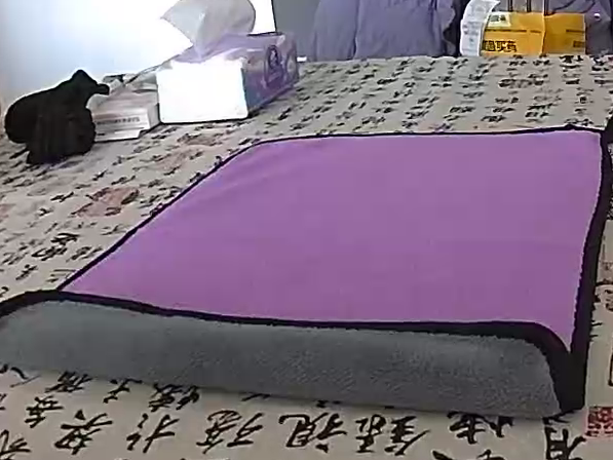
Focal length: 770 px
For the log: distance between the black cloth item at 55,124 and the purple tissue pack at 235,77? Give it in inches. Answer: 7 inches
